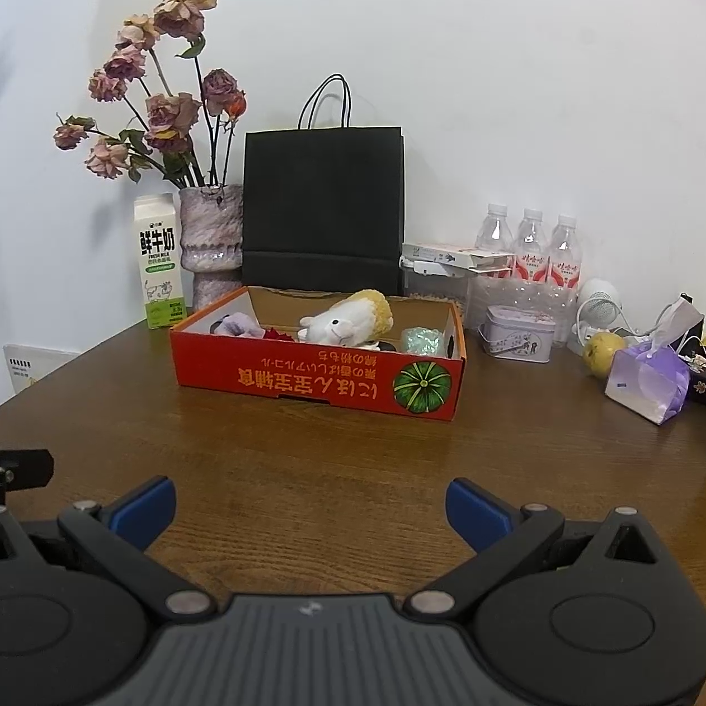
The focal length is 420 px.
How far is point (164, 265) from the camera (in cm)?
64.7
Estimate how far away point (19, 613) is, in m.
0.043
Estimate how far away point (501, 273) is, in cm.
58.9
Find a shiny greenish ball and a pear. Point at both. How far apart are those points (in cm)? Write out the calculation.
Shiny greenish ball: pixel (422, 340), depth ≈ 47.0 cm
Pear: pixel (602, 352), depth ≈ 47.5 cm
Gap across the image ≈ 27.7 cm
Depth gap = 47.5 - 47.0 = 0.5 cm
Total distance = √(gap across the image² + depth gap²) = √(27.7² + 0.5²) = 27.7 cm
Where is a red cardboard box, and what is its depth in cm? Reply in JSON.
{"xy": [317, 379], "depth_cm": 42.8}
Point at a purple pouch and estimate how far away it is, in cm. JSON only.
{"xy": [650, 385], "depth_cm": 39.0}
